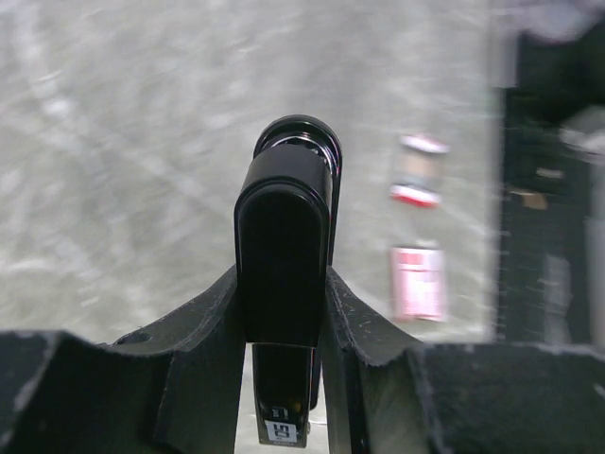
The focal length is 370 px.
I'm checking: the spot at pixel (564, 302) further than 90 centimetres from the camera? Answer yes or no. no
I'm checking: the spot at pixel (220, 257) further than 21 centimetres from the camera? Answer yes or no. yes
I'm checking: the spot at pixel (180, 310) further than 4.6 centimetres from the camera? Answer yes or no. yes
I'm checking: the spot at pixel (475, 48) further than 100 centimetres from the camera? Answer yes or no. no
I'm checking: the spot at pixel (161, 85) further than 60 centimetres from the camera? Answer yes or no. no
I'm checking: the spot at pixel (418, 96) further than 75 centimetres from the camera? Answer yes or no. no
